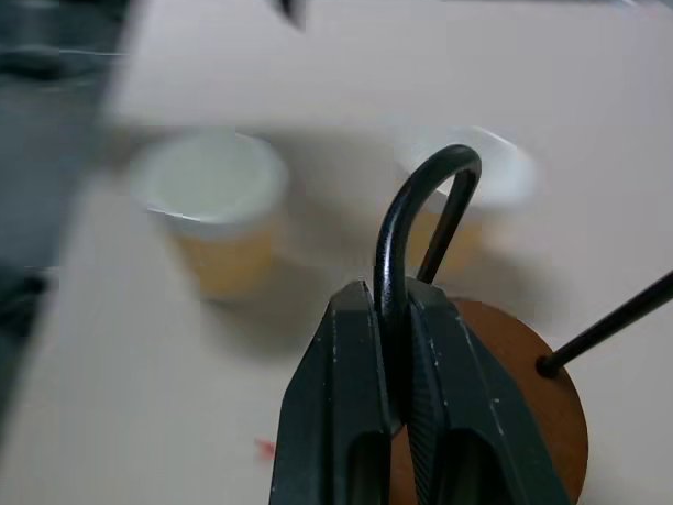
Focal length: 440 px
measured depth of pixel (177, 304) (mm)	270
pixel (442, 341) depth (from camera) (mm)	70
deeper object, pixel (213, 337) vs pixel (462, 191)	pixel (213, 337)
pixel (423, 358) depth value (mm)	68
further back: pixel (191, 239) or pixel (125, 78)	pixel (125, 78)
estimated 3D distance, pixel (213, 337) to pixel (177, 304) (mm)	34
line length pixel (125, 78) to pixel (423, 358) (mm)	463
